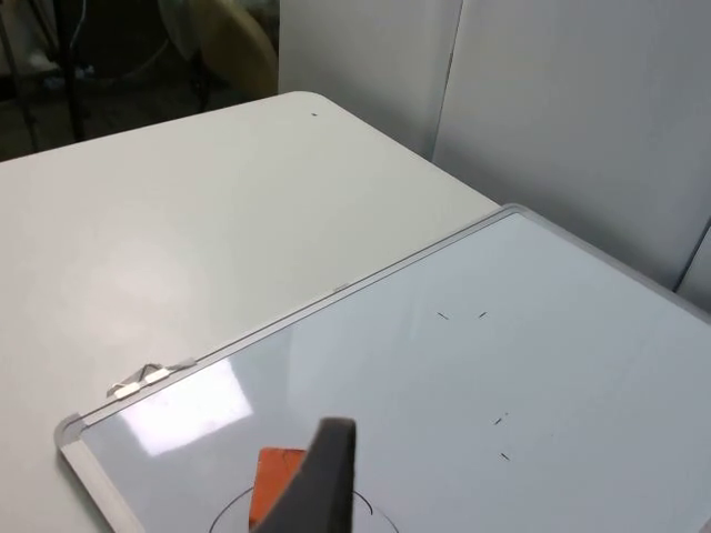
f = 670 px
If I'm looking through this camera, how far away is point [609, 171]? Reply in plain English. Point [609, 171] lies at roughly 797 millimetres from the camera.
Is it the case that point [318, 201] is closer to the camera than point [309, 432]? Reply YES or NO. NO.
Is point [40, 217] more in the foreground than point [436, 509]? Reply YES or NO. NO.
